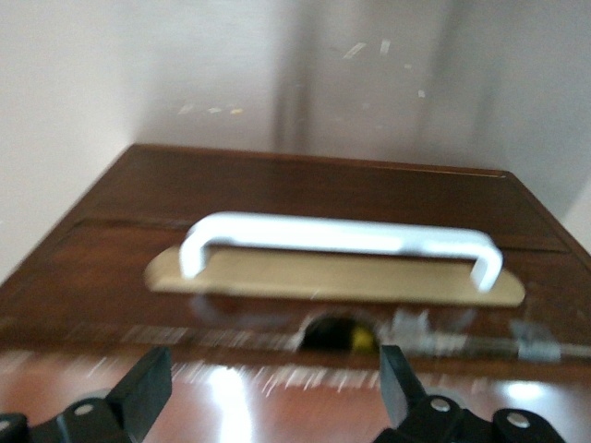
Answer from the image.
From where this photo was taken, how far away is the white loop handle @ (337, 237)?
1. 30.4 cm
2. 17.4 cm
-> 2.
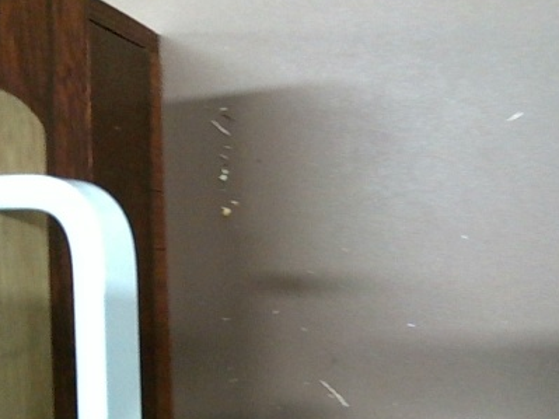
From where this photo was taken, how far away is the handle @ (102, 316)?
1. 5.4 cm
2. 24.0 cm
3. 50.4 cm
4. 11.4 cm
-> 4.
